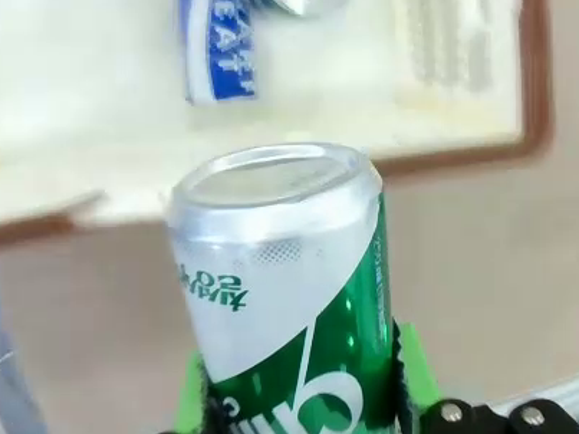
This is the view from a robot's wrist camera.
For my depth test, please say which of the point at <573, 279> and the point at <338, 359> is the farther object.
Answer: point at <573, 279>
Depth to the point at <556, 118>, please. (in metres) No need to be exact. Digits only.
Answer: 0.46
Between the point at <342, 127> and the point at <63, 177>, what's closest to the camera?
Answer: point at <63, 177>
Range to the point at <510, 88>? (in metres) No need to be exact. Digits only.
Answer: 0.24
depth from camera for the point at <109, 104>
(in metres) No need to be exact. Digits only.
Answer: 0.40
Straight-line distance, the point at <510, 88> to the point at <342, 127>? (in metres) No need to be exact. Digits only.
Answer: 0.16
